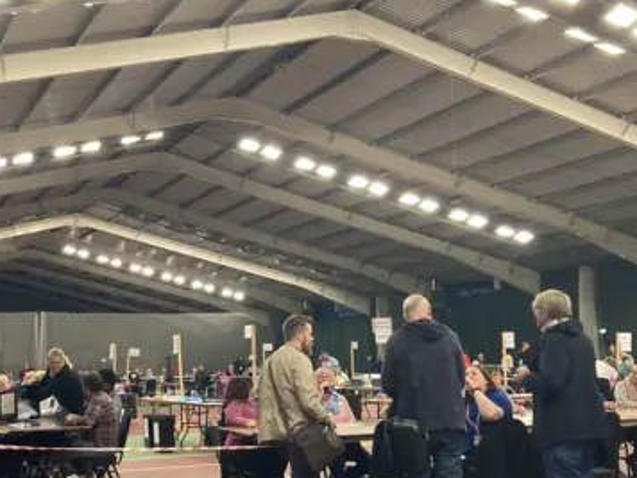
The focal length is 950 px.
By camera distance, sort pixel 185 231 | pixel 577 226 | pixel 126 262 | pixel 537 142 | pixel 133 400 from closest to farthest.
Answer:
1. pixel 133 400
2. pixel 537 142
3. pixel 577 226
4. pixel 185 231
5. pixel 126 262

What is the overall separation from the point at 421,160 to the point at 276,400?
43.5 ft

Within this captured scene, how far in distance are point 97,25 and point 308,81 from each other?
5.20 metres

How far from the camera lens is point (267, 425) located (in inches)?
224

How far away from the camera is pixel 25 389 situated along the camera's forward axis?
899cm

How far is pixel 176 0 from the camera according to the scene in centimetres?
1090

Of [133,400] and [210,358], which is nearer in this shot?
[133,400]

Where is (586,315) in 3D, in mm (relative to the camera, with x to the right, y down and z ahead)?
(6785, 1973, 24398)

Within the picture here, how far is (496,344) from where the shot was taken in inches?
1126

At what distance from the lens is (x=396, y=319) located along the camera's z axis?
3316 centimetres

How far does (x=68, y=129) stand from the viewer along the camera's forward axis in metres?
15.5

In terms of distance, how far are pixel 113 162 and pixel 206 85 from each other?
16.1 feet

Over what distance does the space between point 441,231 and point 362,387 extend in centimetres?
737

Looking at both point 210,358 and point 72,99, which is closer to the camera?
point 72,99

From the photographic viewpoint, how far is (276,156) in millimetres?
18806

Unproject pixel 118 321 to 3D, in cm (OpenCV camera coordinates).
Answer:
(-743, 306, 3473)

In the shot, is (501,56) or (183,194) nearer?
(501,56)

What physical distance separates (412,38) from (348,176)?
6.90 metres

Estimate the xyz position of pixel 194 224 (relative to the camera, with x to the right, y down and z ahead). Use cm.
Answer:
(-348, -40, 2631)

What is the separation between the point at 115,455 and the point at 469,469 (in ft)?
11.5

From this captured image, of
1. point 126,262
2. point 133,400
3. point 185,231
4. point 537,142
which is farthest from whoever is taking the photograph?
point 126,262

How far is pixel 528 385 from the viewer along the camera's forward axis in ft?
17.5

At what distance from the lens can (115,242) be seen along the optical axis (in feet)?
102
